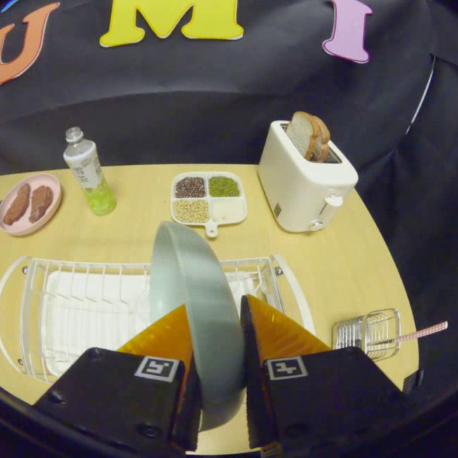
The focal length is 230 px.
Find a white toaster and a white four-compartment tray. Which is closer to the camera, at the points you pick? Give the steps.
White toaster: pixel (306, 180), depth ≈ 37.0 cm
White four-compartment tray: pixel (209, 198), depth ≈ 51.3 cm
Compare the depths: 37.0 < 51.3
Closer to the camera: white toaster
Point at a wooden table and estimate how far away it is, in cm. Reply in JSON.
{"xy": [108, 237], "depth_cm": 42.2}
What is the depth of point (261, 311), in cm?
11.9
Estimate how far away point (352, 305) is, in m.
0.358
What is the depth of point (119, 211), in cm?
47.5
